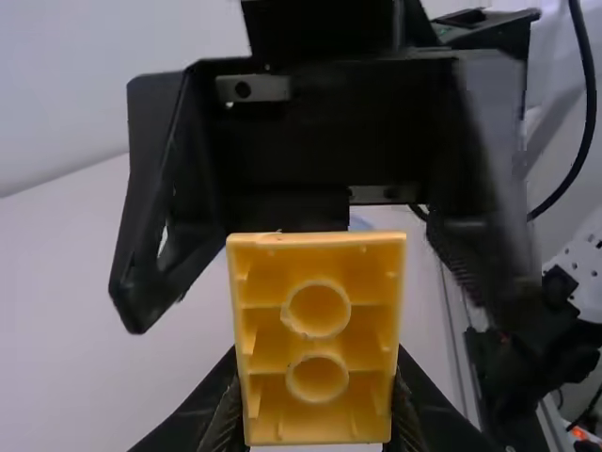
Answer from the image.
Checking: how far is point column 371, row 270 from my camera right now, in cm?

7.5 centimetres

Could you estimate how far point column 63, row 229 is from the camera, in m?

0.491 metres

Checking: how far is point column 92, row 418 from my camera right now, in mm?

311 millimetres

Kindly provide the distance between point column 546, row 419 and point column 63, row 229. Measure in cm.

71.3 centimetres

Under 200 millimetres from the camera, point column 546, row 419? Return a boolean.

False

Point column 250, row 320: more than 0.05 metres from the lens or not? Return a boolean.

True

